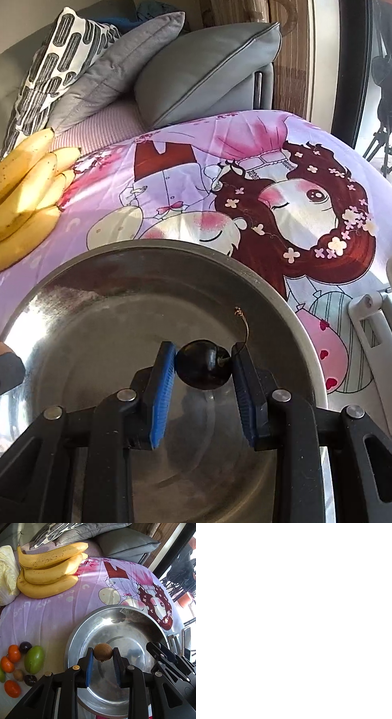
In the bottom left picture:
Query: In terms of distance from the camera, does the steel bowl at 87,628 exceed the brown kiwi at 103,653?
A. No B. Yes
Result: B
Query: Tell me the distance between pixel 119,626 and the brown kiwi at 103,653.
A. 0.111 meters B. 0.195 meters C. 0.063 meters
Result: A
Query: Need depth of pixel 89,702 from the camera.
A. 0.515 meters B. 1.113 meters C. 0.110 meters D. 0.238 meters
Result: C
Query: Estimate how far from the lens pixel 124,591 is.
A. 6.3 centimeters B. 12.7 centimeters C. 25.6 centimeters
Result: C
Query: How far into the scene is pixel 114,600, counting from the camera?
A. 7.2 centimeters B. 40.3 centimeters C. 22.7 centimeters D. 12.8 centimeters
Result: C
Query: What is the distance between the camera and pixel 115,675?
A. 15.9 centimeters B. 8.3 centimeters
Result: A
